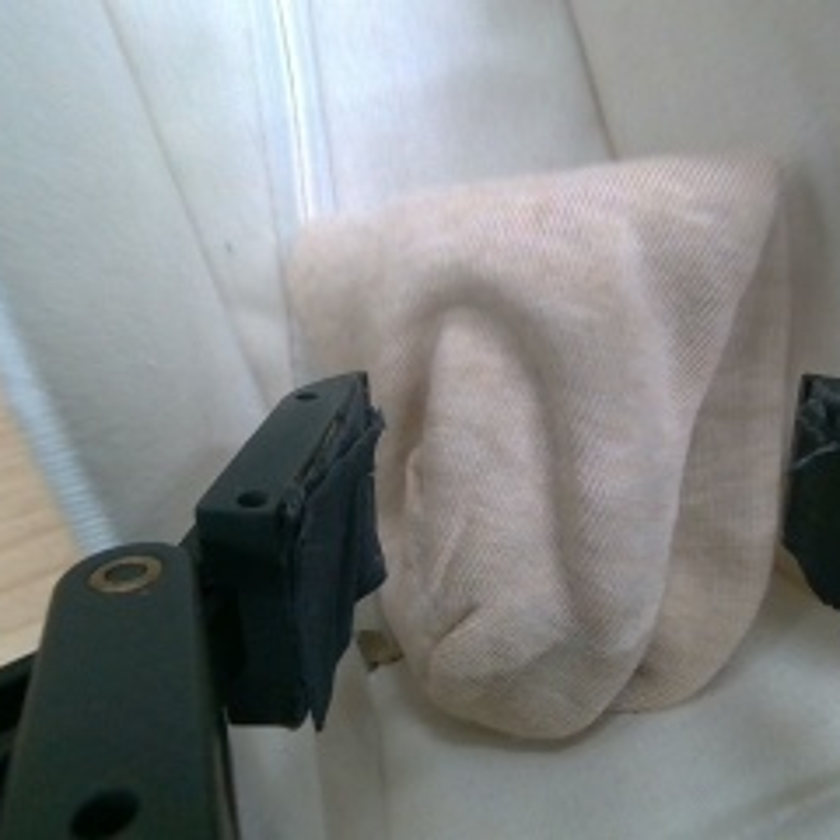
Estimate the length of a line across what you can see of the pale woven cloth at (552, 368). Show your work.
Actual size ~ 9.3 cm
Endpoints: (525, 181), (603, 711)
Apparent size = sqrt((603 - 525)**2 + (711 - 181)**2) = 536 px
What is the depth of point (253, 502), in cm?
7.3
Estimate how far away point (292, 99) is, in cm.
15.6
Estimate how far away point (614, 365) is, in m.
0.121
